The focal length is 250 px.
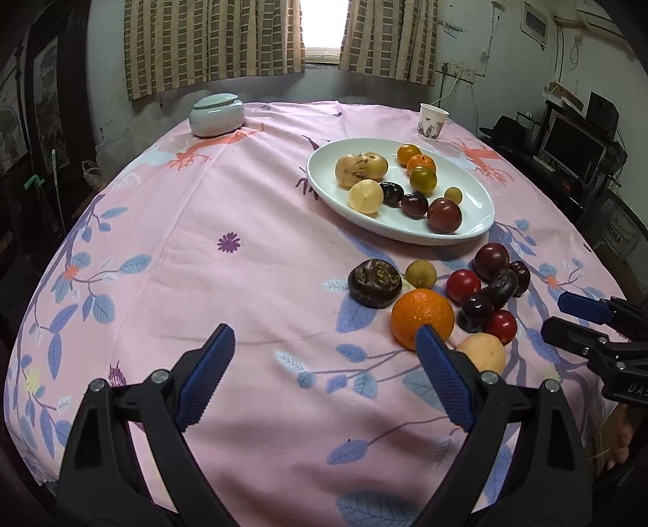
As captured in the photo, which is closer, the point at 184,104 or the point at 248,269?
the point at 248,269

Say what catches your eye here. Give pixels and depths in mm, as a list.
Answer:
- paper cup (432, 122): 474 mm
- pale lidded jar (217, 114): 447 mm
- dark wrinkled fruit (375, 282): 191 mm
- white plate (478, 191): 305 mm

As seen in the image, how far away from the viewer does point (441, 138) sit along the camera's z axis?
0.530m

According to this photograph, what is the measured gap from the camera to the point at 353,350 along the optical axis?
170 mm

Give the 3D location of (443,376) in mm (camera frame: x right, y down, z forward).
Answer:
(46, 46, 80)

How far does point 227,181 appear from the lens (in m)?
0.327

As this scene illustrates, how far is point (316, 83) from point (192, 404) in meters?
1.283

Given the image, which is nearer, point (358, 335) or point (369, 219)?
point (358, 335)

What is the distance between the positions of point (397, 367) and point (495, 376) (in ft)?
0.334

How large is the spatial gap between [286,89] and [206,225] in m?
1.073

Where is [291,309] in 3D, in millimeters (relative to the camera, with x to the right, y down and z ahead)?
(-25, 41, 192)

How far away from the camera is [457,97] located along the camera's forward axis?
1021 mm

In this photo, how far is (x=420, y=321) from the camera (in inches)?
5.90

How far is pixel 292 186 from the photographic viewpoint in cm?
31.6

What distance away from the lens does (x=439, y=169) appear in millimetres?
361

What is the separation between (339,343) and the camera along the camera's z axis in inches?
6.81

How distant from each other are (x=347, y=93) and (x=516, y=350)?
4.101 feet

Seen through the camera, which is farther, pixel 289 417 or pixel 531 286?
pixel 531 286
